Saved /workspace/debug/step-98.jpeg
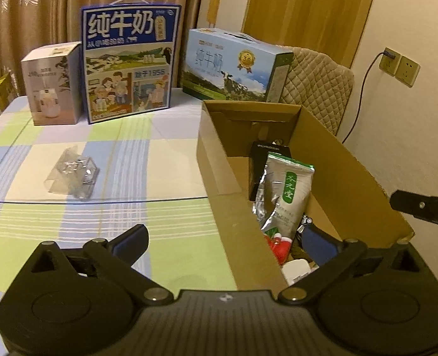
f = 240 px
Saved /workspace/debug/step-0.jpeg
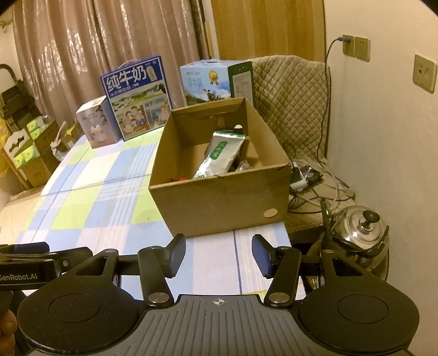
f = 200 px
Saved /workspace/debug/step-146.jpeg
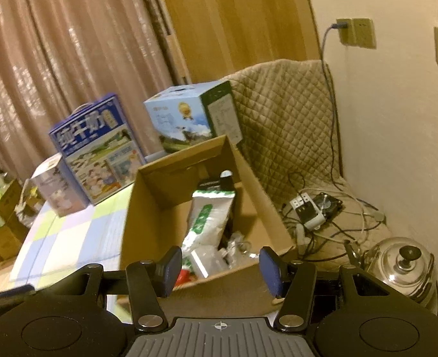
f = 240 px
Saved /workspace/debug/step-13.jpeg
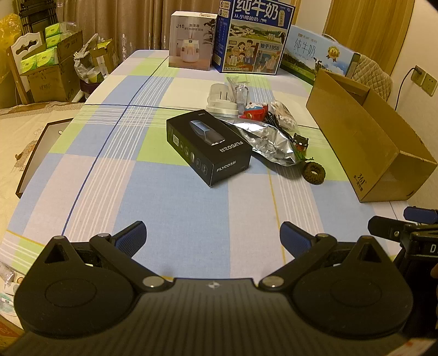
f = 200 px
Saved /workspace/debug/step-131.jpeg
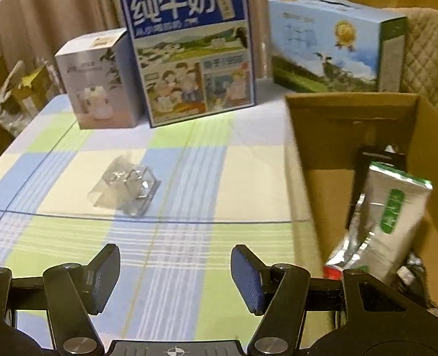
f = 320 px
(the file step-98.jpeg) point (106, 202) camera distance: 0.365 metres
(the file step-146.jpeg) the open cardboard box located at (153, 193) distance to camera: 0.551 metres
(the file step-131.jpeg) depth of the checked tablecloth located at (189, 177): 0.520 metres
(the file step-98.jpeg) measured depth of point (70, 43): 0.417 metres
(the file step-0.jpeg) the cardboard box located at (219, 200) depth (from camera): 0.317 metres
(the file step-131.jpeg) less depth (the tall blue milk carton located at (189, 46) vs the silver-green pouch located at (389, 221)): the silver-green pouch
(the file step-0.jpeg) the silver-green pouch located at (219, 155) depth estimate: 0.444 metres
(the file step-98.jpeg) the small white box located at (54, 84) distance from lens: 0.413 metres
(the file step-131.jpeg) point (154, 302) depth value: 0.350 metres
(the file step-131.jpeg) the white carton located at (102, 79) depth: 0.585 metres
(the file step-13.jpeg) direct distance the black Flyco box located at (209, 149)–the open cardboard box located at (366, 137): 0.293 metres
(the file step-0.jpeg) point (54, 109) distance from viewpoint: 1.465 metres
